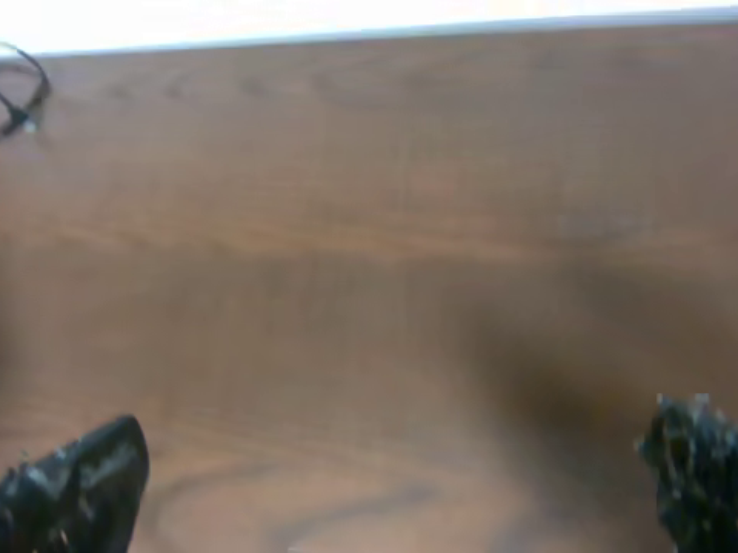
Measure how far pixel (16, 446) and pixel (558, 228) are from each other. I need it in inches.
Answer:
18.1 in.
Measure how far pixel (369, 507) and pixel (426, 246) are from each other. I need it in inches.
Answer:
8.2 in.
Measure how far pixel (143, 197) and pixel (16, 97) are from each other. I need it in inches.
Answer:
13.0 in.
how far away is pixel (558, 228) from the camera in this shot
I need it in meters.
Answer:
0.412 m.
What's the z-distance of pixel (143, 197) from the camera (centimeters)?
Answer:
51.9 cm.
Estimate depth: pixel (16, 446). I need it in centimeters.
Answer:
38.2 cm.
